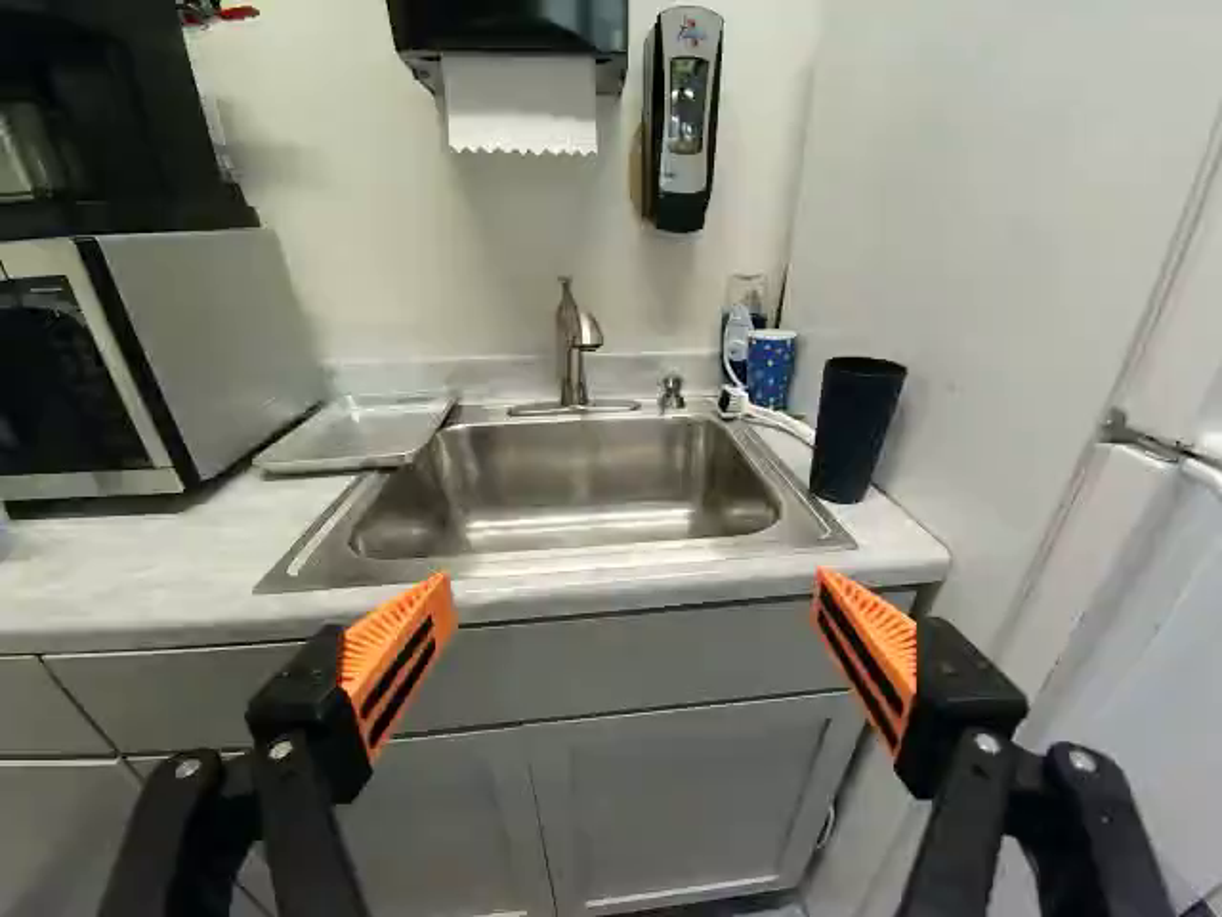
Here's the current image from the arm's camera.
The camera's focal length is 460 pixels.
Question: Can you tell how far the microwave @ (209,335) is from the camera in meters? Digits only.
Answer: 0.607

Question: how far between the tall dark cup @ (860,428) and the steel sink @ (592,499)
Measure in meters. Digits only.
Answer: 0.524

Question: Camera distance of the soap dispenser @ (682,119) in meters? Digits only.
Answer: 0.716

